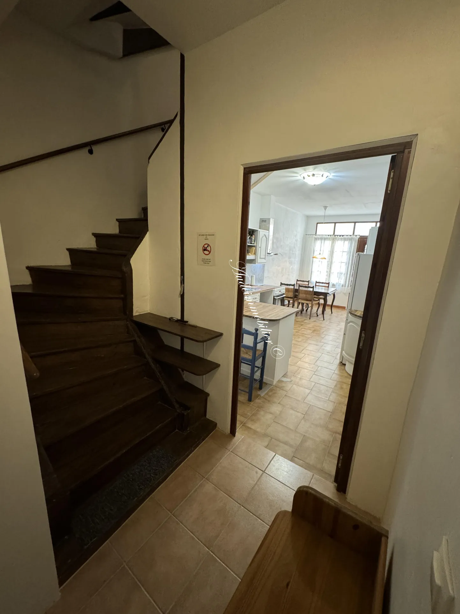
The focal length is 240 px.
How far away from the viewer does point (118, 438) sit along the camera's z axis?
5.33 ft

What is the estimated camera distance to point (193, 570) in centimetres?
121

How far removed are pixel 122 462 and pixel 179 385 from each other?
0.77 meters

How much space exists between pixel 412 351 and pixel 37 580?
1.96 meters

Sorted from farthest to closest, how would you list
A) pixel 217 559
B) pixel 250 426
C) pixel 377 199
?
1. pixel 377 199
2. pixel 250 426
3. pixel 217 559

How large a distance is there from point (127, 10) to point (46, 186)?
1.97 meters

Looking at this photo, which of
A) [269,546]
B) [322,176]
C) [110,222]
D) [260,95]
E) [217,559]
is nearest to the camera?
[269,546]

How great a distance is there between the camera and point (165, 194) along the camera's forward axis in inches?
81.9

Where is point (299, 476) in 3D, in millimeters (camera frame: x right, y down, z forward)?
(508, 1235, 1749)

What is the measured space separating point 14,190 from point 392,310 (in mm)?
3116

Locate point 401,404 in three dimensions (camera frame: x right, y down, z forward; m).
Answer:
(0.93, 0.53, 1.30)

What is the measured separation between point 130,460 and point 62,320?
3.69 ft

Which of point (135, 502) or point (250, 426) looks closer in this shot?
point (135, 502)

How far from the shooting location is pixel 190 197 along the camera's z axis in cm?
191

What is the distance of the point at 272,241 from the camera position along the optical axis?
21.1 feet

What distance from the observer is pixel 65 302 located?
2.05 metres

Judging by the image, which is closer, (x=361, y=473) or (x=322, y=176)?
(x=361, y=473)

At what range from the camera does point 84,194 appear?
262cm

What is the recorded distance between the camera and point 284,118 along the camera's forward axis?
1.41 meters

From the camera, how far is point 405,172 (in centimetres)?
115

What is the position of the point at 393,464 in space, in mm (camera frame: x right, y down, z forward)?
(941, 907, 1378)

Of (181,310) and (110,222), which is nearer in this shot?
(181,310)

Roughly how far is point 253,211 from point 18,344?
5.52m
